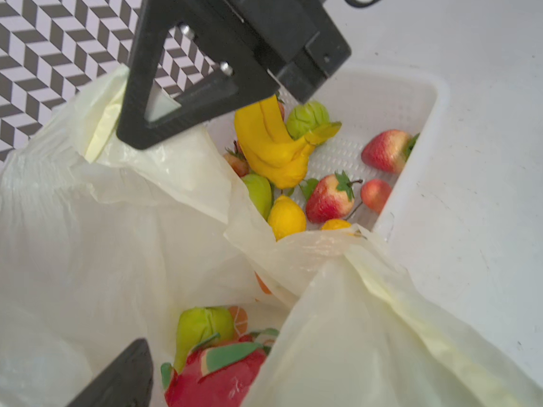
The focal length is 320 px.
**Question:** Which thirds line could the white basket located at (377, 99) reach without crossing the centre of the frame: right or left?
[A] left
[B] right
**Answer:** B

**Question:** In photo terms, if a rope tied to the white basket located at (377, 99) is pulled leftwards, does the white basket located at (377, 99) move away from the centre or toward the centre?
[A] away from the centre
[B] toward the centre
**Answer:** B

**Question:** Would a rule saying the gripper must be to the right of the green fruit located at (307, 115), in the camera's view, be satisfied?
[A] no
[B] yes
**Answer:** A

